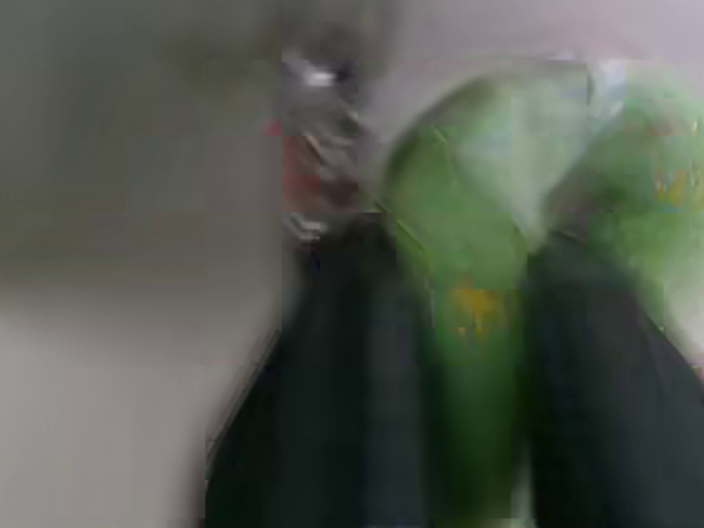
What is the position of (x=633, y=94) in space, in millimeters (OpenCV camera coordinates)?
(30, -18, 98)

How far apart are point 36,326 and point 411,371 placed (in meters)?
0.056

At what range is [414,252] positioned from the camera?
82 millimetres

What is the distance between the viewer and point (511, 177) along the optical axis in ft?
0.298

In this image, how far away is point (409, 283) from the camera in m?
0.078

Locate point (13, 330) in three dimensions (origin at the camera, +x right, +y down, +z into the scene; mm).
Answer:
(-39, 8, 110)

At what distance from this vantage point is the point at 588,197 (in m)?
0.095

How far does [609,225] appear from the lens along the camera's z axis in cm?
9.6

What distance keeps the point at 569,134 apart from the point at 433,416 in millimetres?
35

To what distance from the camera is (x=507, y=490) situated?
7.6 centimetres

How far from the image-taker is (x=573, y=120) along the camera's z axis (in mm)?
94

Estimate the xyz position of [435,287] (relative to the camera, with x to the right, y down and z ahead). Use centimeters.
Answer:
(0.7, 0.2, 8.1)

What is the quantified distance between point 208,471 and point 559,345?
27 mm

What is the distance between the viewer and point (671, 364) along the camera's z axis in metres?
0.071

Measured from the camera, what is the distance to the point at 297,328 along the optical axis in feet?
0.243
